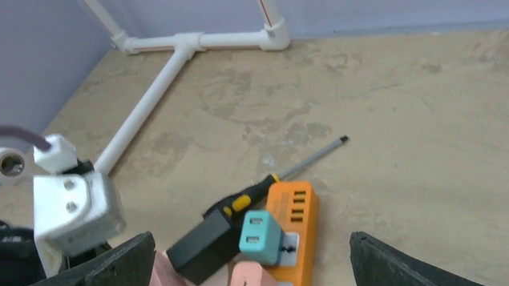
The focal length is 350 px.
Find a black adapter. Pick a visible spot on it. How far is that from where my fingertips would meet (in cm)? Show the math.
Where the fingertips would meet: pixel (252, 240), depth ≈ 14.8 cm
Black adapter: pixel (206, 248), depth ≈ 33.1 cm
Ahead = object depth − fingertip depth = 33.1 − 14.8 = 18.3 cm
Right of the fingertips ≈ -4.6 cm
Down from the fingertips ≈ 4.1 cm
Distance = √(ahead² + right² + down²) = √(18.3² + (-4.6)² + 4.1²) = 19.3 cm
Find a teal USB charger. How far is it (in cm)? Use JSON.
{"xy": [260, 241], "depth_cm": 30.4}
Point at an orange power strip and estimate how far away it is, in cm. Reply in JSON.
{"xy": [291, 199], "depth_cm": 37.0}
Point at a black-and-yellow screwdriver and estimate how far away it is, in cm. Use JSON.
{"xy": [236, 203], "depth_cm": 39.7}
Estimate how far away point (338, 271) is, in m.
0.344
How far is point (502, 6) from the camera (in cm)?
44.8
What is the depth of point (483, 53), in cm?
42.1
